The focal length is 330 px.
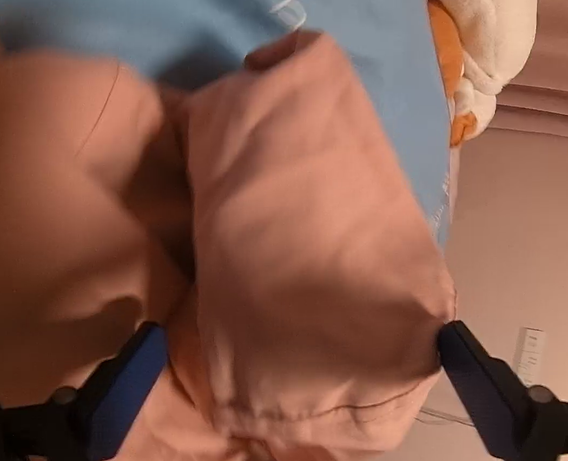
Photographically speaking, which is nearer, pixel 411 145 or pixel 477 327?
pixel 411 145

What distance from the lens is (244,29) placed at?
138 millimetres

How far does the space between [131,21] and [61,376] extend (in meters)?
0.149

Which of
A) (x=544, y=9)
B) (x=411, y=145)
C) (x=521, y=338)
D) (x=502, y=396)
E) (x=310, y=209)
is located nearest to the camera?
(x=502, y=396)

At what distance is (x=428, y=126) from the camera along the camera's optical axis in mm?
304

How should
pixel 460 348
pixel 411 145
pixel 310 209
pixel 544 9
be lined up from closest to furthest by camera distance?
pixel 460 348
pixel 310 209
pixel 411 145
pixel 544 9

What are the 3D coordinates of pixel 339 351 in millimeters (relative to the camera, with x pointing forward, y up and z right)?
(104, -40, 18)

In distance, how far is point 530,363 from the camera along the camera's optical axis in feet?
3.089

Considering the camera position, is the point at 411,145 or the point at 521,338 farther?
the point at 521,338

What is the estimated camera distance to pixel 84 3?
0.097 metres

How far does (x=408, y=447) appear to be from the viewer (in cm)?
106.6

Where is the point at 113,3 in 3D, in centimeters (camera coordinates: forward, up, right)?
(10.3, 9.5, -7.4)

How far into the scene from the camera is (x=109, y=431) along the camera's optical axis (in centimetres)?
6.8

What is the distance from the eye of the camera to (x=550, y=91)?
94.8 cm

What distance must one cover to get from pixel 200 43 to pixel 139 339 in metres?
0.128

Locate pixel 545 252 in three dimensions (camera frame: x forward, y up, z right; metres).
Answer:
(1.036, -0.087, 1.042)

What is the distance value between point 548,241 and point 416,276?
4.519 feet

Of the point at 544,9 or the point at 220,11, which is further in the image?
the point at 544,9

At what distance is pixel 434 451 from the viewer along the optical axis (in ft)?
3.307

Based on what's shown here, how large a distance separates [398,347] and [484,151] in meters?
1.515

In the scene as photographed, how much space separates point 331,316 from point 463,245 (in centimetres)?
134.2

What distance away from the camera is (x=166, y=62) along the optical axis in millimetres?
137

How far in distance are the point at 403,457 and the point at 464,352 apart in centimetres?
138.7
